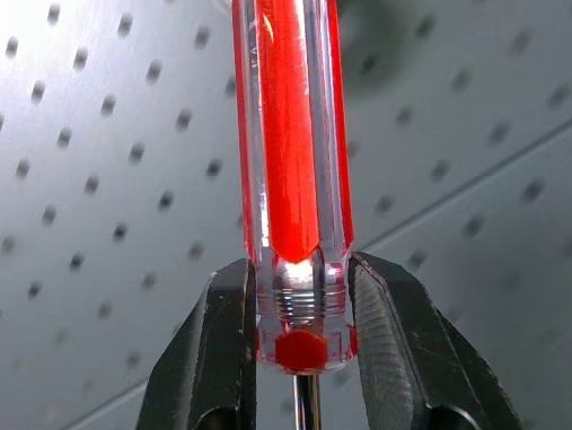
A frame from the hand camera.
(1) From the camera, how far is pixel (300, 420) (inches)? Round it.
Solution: Close to 4 inches.
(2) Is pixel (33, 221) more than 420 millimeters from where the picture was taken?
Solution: nope
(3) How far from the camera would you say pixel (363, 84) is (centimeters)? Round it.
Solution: It's about 19 centimeters away.
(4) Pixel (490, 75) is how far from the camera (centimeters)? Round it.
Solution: Pixel (490, 75) sits about 19 centimeters away.
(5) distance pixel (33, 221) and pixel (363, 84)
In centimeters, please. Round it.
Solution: About 17 centimeters.
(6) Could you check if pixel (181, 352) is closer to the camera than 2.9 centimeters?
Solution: nope
